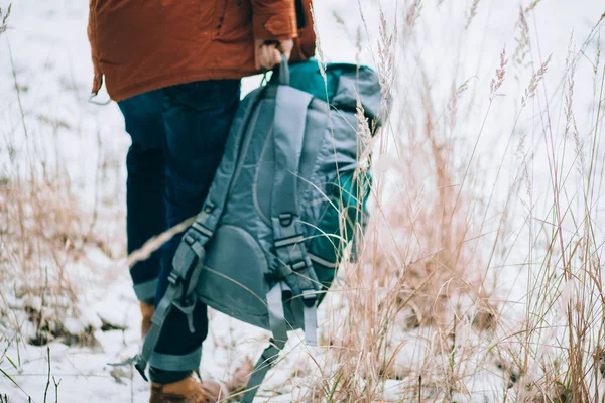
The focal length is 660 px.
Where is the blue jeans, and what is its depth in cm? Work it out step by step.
Pixel: (172, 188)
Edge pixels: (157, 379), (182, 86)
Apparent span = sqrt((182 - 157)^2 + (379 - 86)^2) = 294 px
Actual span: about 73.0 cm
Distance = focal length * actual span / apparent span = 660 * 73.0 / 294 = 163.9 cm
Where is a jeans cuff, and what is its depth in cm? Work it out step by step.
Pixel: (176, 361)
Edge pixels: (149, 362), (201, 360)
Apparent span = sqrt((201 - 149)^2 + (362 - 360)^2) = 52 px
Actual span: about 12.8 cm
Distance = focal length * actual span / apparent span = 660 * 12.8 / 52 = 162.5 cm
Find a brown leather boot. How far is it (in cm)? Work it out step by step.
Pixel: (146, 317)
Edge pixels: (144, 338), (147, 304)
Apparent span = sqrt((147 - 144)^2 + (338 - 304)^2) = 34 px
Actual span: about 9.5 cm
Distance = focal length * actual span / apparent span = 660 * 9.5 / 34 = 184.4 cm
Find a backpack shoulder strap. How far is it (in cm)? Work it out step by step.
Pixel: (289, 203)
Edge pixels: (283, 86), (310, 344)
Apparent span = sqrt((310 - 283)^2 + (344 - 86)^2) = 259 px
Actual span: about 62.2 cm
Distance = focal length * actual span / apparent span = 660 * 62.2 / 259 = 158.5 cm
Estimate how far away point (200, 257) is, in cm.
157.9
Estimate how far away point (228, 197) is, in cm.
160.3
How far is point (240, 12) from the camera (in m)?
1.538
